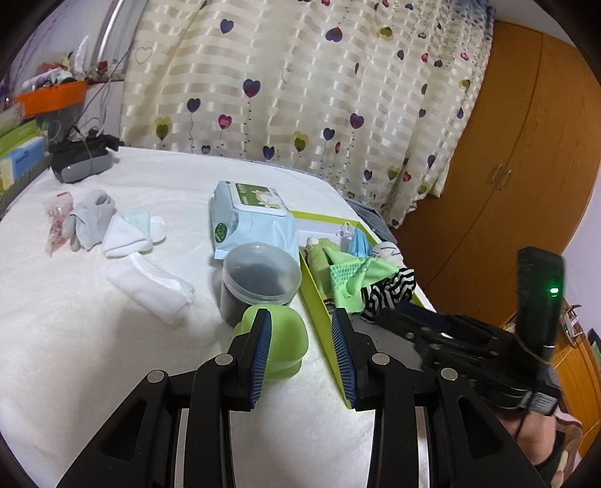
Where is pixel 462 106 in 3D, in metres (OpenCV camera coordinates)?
(0.725, -0.663, 0.674)

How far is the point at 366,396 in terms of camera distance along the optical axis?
0.214 ft

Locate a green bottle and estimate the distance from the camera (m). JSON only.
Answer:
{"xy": [282, 338], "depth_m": 0.150}

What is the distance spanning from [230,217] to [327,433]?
235 millimetres

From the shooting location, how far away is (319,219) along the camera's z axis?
14.66 inches

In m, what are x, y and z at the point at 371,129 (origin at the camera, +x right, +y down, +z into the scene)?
(0.282, -0.497, 0.788)

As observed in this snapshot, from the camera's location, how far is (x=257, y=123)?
649 millimetres

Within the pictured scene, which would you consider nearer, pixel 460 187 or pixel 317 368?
pixel 317 368

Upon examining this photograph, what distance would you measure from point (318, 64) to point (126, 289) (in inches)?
31.02

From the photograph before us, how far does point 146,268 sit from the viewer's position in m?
0.195

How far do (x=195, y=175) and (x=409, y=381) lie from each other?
47.3cm

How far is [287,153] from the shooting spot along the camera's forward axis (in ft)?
2.509

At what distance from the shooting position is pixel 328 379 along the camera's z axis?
0.194 metres

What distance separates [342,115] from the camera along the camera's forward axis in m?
0.719

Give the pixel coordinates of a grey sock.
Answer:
(90,222)

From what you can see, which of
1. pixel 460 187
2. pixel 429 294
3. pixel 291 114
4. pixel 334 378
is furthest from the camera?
pixel 429 294

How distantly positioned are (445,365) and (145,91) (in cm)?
76.5

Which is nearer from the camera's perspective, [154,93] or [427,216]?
[154,93]

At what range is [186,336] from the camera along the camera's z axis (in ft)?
0.588
